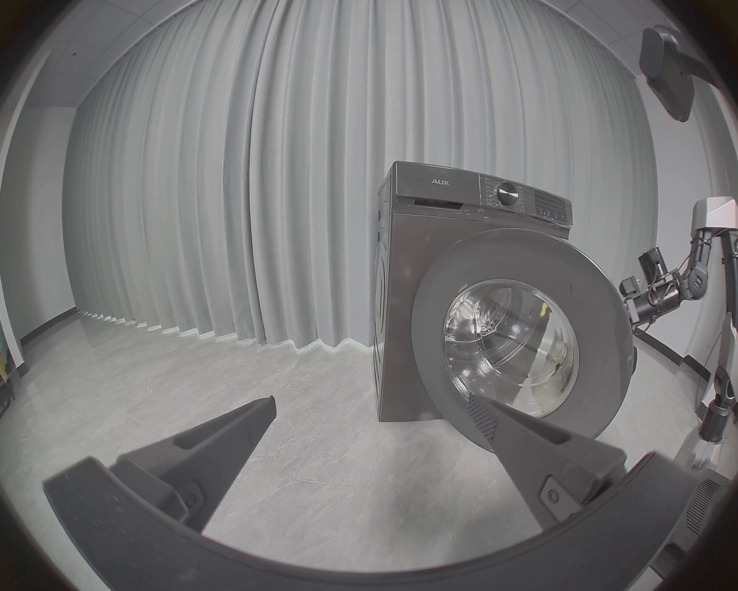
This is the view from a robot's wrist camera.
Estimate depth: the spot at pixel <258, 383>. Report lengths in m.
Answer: It's 0.860 meters away.
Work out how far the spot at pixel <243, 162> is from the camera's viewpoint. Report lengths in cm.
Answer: Somewhere near 80.6 centimeters.
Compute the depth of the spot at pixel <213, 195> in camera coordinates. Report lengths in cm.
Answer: Estimated at 88.6 centimeters.
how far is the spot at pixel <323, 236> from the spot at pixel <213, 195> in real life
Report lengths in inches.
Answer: Just about 27.2 inches.
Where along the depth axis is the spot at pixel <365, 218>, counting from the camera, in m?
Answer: Its depth is about 0.947 meters.
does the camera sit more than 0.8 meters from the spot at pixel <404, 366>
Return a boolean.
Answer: False
